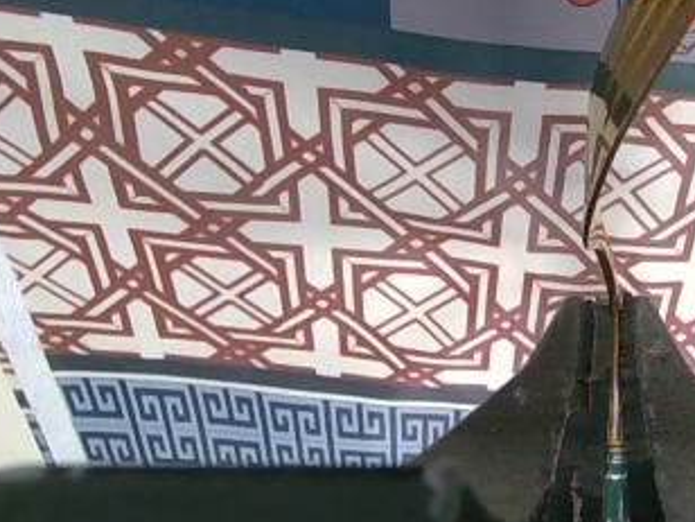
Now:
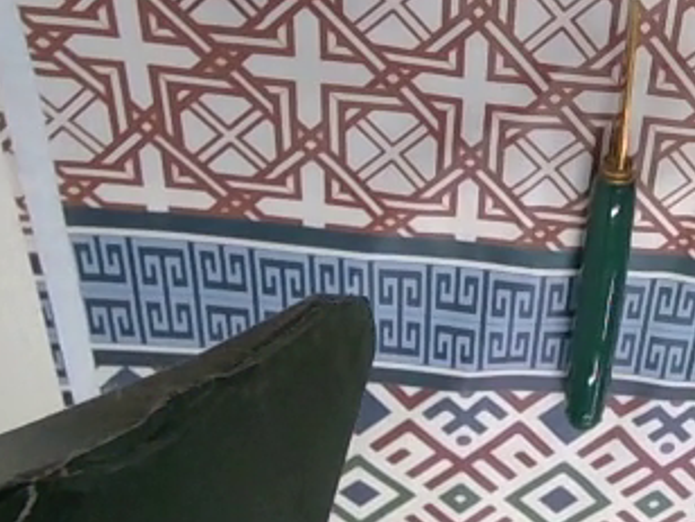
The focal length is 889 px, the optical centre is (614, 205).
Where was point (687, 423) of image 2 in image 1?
out of view
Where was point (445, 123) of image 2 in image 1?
[477, 287]
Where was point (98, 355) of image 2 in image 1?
hidden
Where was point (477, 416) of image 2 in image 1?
out of view
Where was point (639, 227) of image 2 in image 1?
out of view
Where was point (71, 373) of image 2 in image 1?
hidden
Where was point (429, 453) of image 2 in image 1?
out of view
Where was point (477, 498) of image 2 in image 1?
out of view
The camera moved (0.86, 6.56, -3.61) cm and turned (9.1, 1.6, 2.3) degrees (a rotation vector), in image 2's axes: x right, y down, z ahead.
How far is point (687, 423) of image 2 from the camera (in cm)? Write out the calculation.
In image 1: out of view, so can't triangulate
Depth ≈ 26.8 cm
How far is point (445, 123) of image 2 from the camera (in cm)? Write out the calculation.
In image 1: (477, 287)
Lens distortion: small
With the camera's turn undone = (477, 287) rotated by (-9.1, -1.6, -2.3) degrees = (454, 440)
Shift in y = 440 - 123 = 317 px
Pixels from centre = 440 - 205 = 235 px
Depth = (focal length · move down - pixels from centre · move ahead) / shift = (889 · 6.56 - 235 · (-3.61)) / 317 = (5831.84 - (-848.35)) / 317 = 6680.19 / 317 = 21.1 cm
